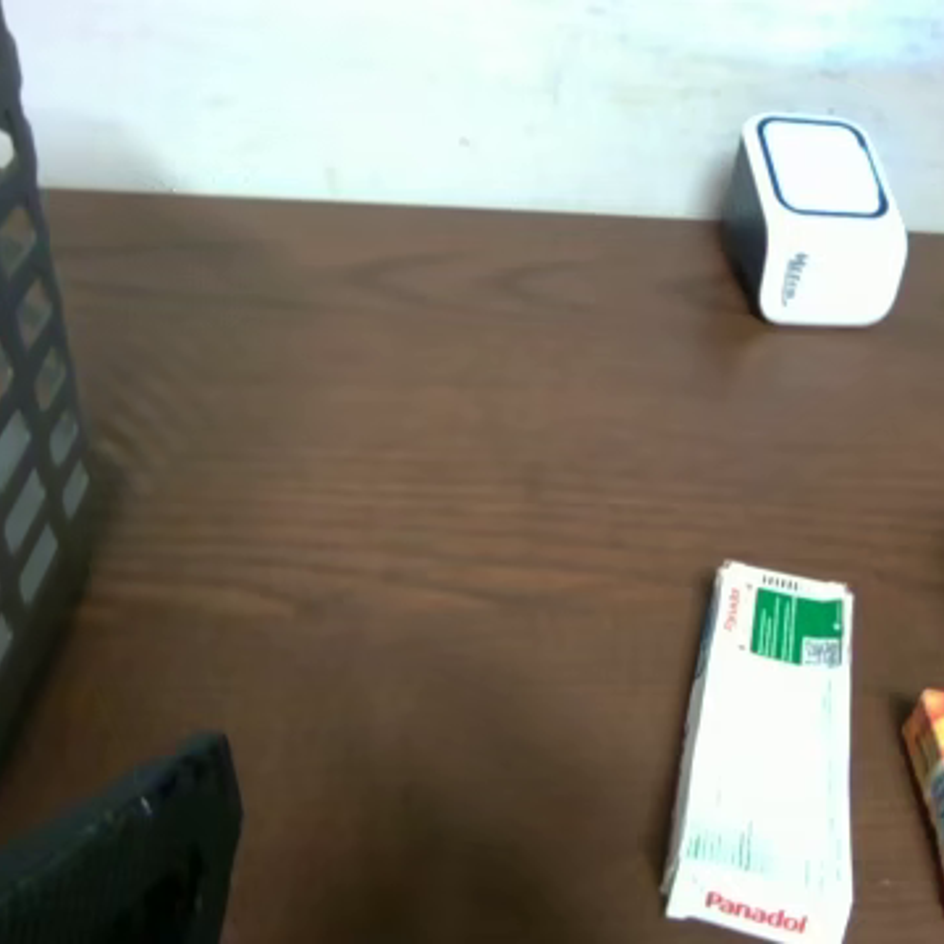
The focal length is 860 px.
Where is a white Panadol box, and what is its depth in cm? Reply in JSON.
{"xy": [761, 835], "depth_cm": 25.5}
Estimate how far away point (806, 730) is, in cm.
28.5
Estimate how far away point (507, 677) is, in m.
0.315
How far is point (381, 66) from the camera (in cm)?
53.4
